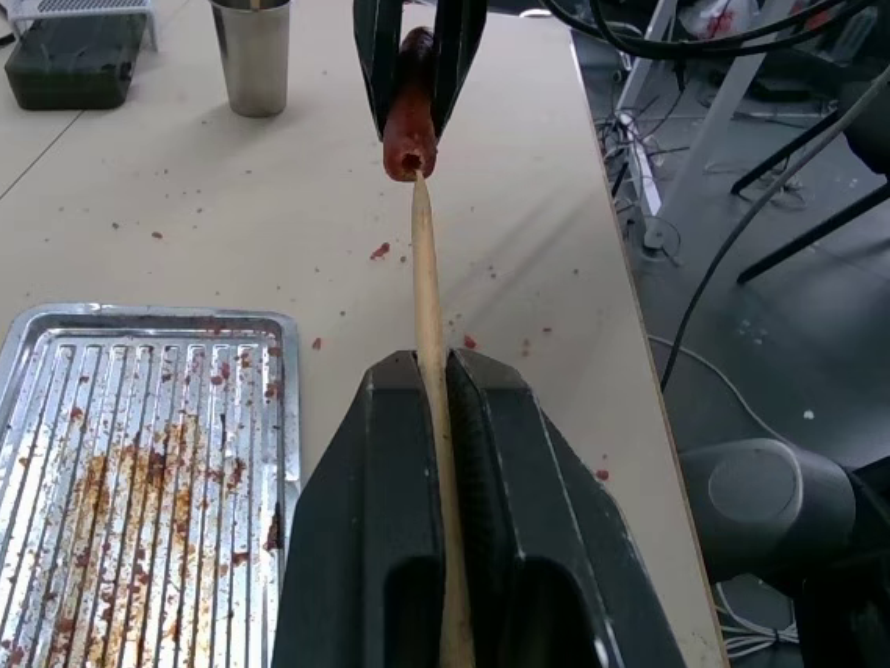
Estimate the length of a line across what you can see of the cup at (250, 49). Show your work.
True size ≈ 5.0 cm
Edge pixels: (221, 54), (288, 44)
Size in the image = √((288 - 221)² + (54 - 44)²) = 68 px
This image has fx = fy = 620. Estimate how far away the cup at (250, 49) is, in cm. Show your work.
Distance = focal length × true size / size in the image = 620 × 5.0 / 68 = 45.6 cm
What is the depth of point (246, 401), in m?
0.290
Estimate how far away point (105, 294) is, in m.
0.338
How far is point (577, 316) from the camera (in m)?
0.350
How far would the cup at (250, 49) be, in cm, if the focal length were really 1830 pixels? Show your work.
Distance = focal length × true size / size in the image = 1830 × 5.0 / 68 = 134.6 cm
